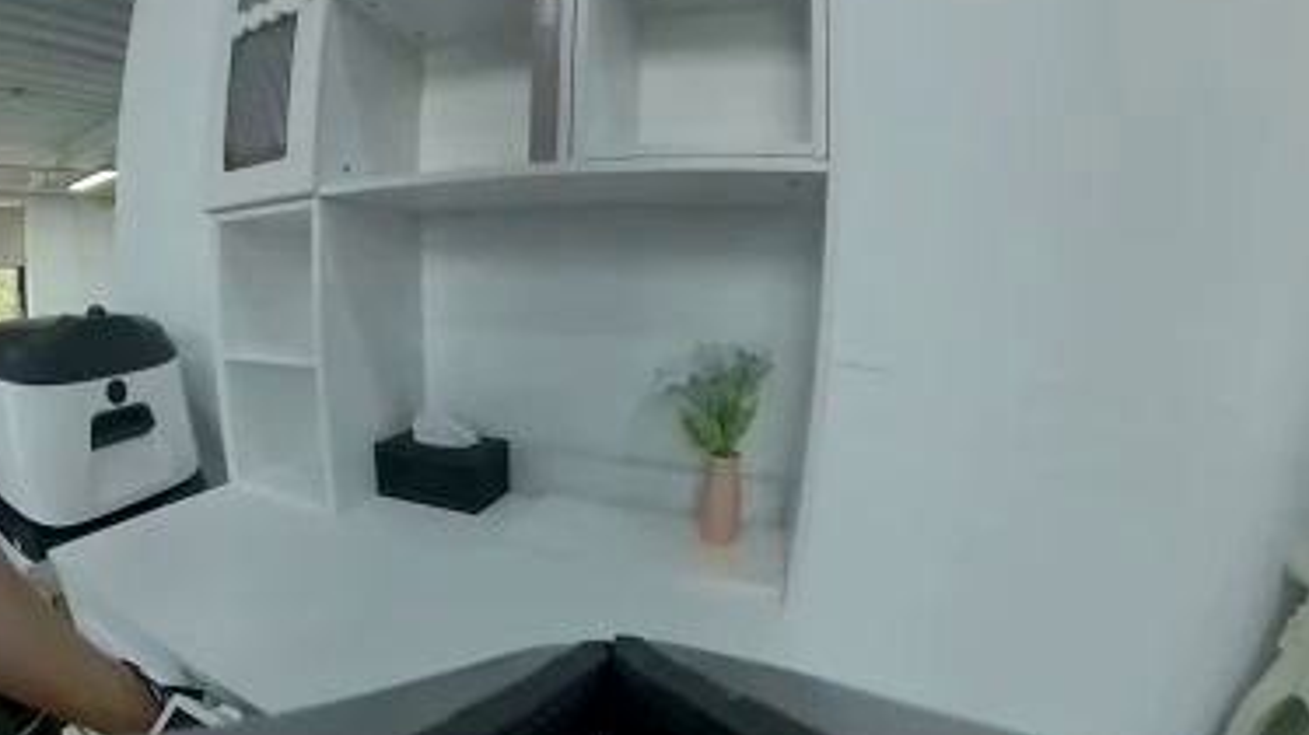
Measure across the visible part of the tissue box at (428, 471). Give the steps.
Real size ≈ 23.1 cm
Edge pixels: (377, 468), (510, 478)
Apparent size = √((510 − 377)² + (478 − 468)²) = 133 px
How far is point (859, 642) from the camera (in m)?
0.802
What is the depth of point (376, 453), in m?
0.865
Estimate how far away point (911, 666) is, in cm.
78.0
